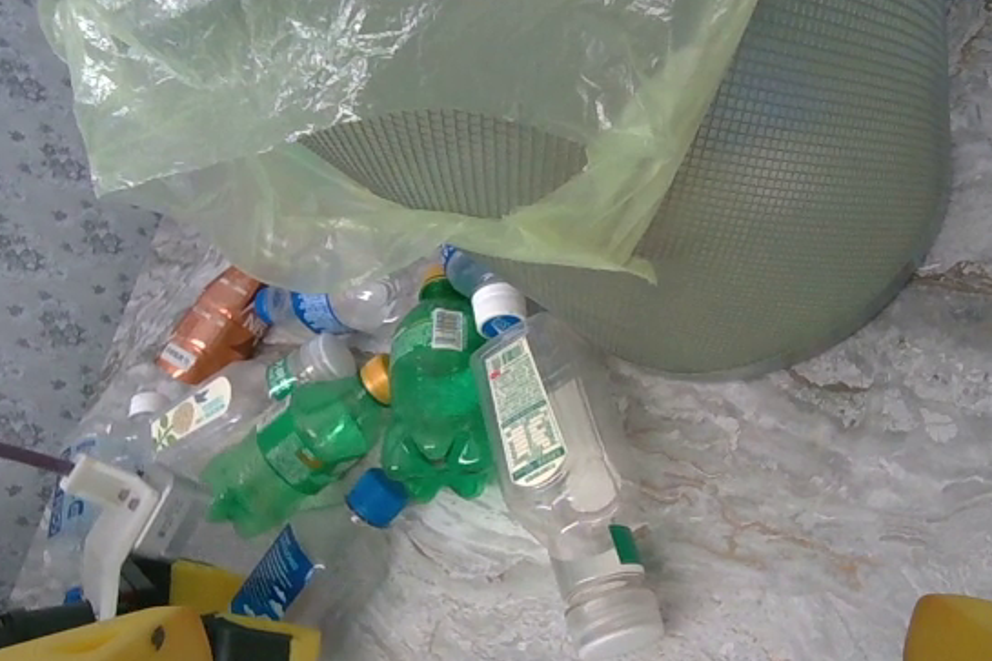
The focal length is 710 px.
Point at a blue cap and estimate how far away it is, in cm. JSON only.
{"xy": [375, 498], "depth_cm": 38.6}
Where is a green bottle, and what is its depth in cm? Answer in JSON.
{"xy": [326, 428], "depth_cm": 44.3}
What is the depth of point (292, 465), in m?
0.440
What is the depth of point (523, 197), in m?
0.198
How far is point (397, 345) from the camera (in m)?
0.412
